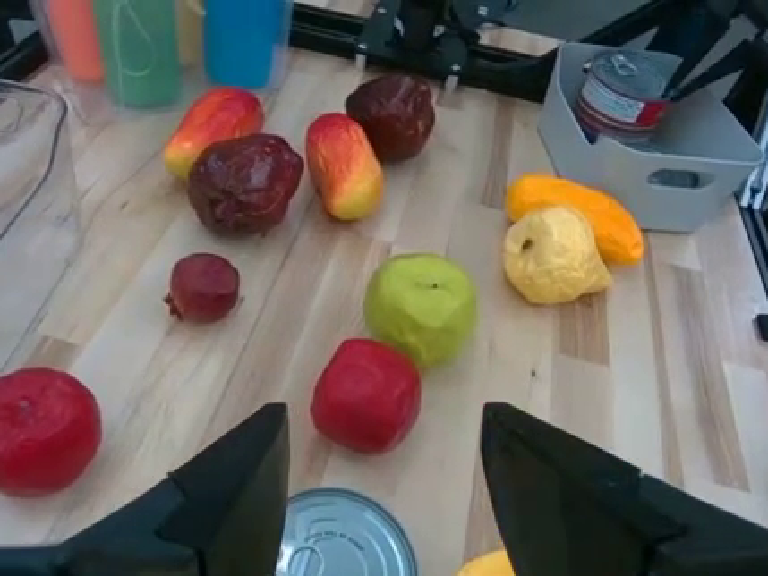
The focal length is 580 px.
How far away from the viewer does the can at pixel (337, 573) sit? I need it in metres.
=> around 0.287 metres
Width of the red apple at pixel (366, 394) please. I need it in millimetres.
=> around 63 millimetres
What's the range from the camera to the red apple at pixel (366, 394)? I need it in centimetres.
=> around 32.2 centimetres
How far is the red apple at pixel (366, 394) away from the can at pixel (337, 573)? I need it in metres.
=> around 0.093 metres
